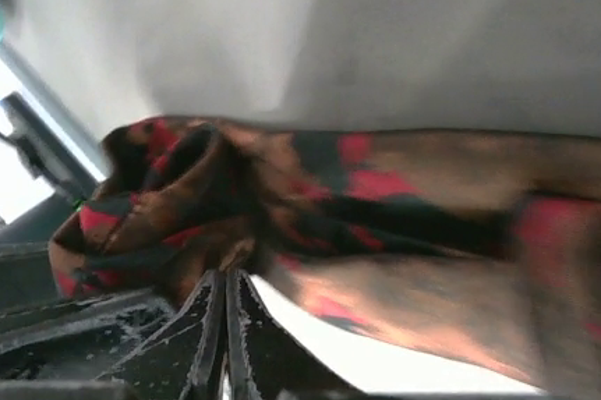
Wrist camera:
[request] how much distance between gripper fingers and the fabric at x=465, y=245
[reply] Close to 6.3 cm.
